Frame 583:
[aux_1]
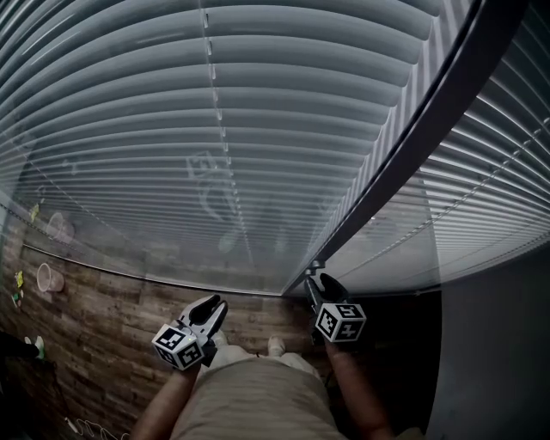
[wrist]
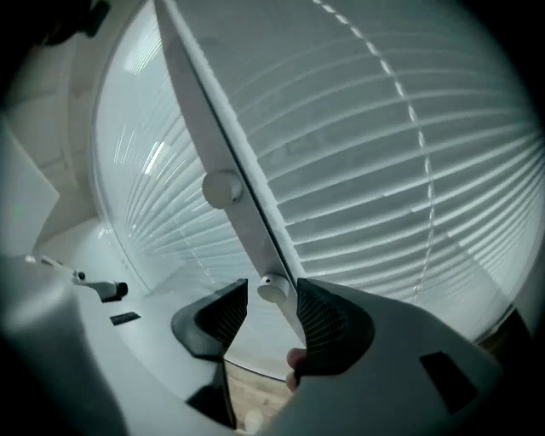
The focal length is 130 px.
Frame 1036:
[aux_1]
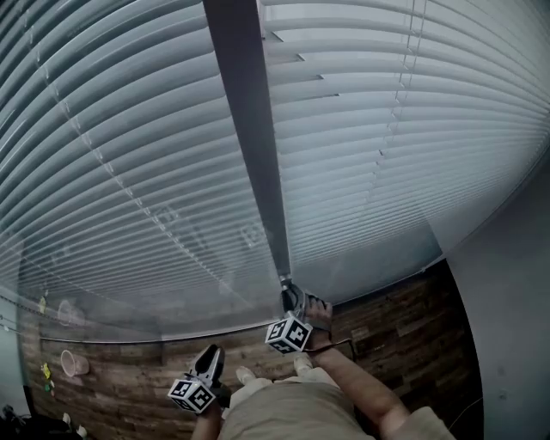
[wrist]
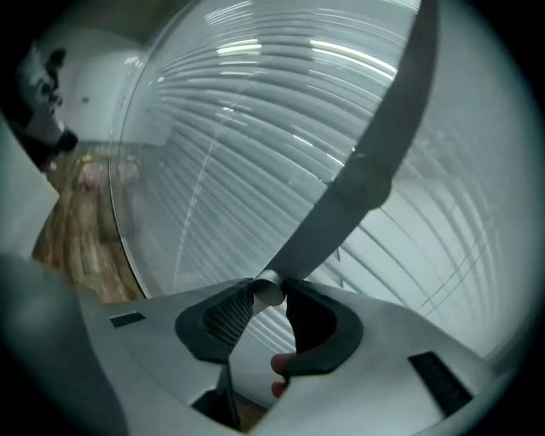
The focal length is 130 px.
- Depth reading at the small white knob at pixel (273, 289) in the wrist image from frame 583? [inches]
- 4.8 inches
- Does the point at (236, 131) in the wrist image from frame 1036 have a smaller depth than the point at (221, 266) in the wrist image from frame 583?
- yes
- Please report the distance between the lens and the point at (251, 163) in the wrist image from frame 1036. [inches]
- 5.0 inches
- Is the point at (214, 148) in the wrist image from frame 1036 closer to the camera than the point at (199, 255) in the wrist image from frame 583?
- yes
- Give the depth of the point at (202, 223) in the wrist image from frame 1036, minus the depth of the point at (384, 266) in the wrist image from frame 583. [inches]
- 2.9 inches
